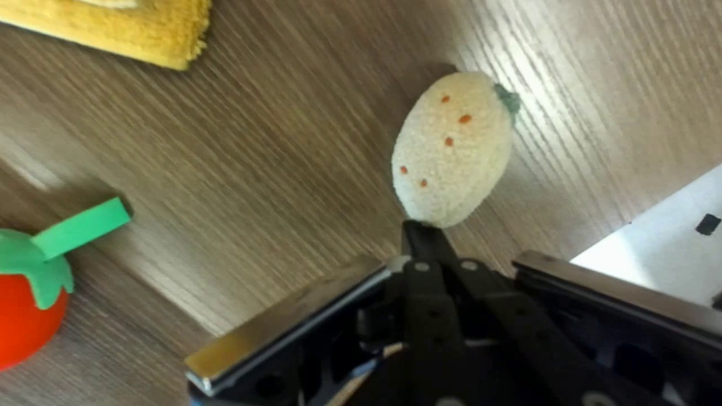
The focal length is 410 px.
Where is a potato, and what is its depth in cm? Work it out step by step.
Position in the image: (454, 149)
Opposite edges: (427, 223), (479, 72)
Apparent size = sqrt((479 - 427)**2 + (223 - 72)**2) = 160 px
Physical size ~ 5.7 cm
Depth = focal length * physical size / apparent size = 410 * 5.7 / 160 = 14.6 cm
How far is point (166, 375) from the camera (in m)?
0.21
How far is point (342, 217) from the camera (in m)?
0.18
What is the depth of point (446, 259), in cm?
13.3
